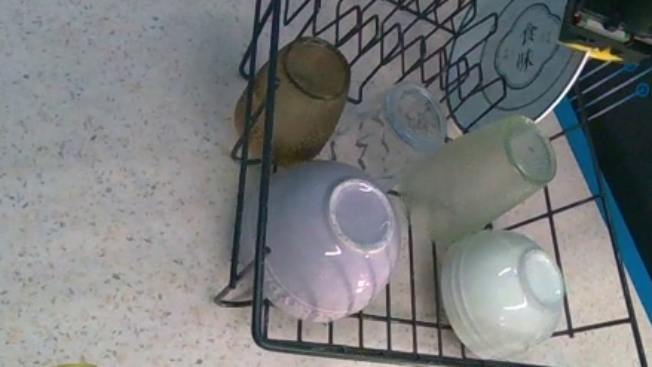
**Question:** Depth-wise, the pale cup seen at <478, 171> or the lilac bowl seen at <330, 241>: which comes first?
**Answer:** lilac bowl

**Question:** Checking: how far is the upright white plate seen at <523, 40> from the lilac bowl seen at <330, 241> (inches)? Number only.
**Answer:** 11.7

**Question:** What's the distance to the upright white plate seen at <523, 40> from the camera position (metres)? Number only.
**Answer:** 0.539

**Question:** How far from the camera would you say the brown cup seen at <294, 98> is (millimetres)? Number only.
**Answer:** 379

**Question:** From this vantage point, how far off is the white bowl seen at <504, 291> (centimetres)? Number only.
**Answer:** 45.0

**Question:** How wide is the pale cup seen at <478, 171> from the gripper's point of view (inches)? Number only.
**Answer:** 2.7

